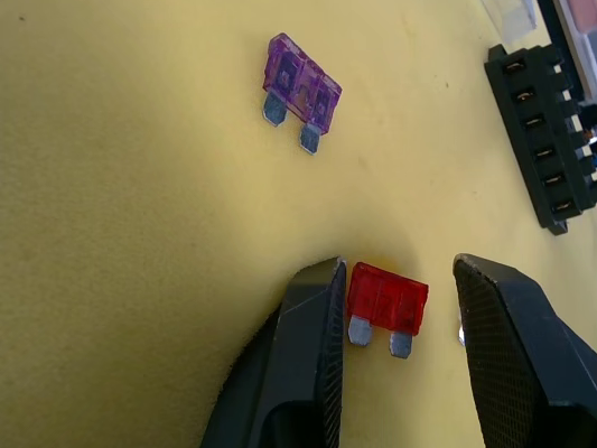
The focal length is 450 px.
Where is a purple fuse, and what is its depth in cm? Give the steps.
Location: (300, 81)
Endpoints: (265, 67), (330, 127)
Span in pixels = √((330 - 265)² + (127 - 67)²) = 88 px
Actual span ≈ 2.0 cm
Distance = focal length · actual span / span in pixels = 450 · 2.0 / 88 = 10.2 cm
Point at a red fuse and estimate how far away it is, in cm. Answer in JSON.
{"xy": [386, 297], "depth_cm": 9.9}
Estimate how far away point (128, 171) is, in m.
0.07
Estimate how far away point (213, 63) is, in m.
0.09
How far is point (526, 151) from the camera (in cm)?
23.0
